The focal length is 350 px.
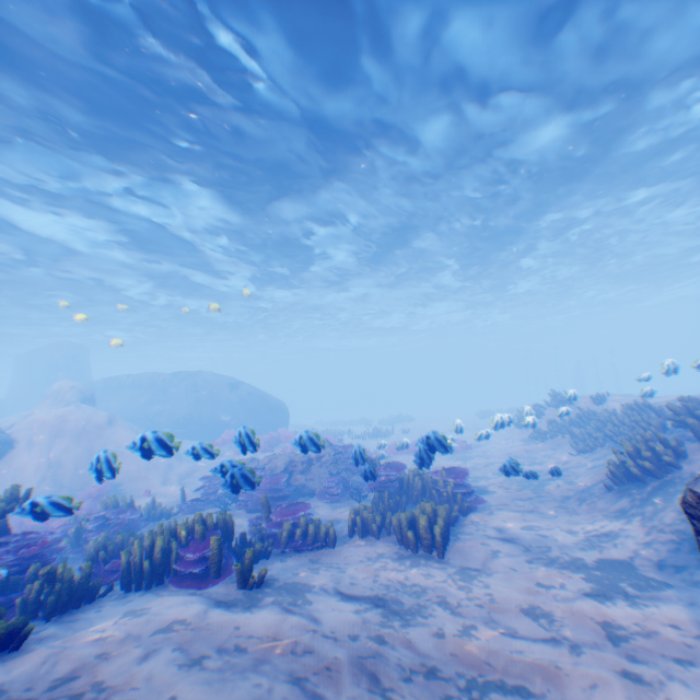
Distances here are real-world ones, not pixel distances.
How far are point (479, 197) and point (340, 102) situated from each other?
9.60 metres

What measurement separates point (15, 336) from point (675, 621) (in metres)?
50.9

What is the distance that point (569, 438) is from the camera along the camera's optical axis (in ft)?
48.0

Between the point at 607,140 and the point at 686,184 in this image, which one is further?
the point at 686,184

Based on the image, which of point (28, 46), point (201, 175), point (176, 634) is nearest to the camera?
point (176, 634)

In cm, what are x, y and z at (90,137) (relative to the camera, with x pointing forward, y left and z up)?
(1186, 880, 721)

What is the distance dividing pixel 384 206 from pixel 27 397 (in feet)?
116

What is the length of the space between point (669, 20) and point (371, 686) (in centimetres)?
1637

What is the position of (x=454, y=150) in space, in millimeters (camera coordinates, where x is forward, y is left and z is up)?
(14242, -4250, 8122)

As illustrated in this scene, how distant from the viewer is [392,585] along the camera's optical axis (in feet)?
18.9

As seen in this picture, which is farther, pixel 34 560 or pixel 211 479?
pixel 211 479

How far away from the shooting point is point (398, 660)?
3.73 m

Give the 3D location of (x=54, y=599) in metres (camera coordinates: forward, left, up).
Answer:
(4.63, 3.91, -3.31)

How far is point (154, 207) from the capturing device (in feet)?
53.2

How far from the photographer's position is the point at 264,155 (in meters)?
13.5

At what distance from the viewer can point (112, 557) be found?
6.70 meters

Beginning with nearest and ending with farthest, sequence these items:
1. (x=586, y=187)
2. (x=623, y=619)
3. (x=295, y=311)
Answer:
(x=623, y=619)
(x=586, y=187)
(x=295, y=311)

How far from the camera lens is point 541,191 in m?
18.0

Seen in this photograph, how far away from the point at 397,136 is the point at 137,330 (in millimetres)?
36957

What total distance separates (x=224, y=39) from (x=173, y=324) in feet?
109

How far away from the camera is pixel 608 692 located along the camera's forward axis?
3.51 m

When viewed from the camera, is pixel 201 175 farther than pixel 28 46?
Yes

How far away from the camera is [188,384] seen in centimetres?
2727
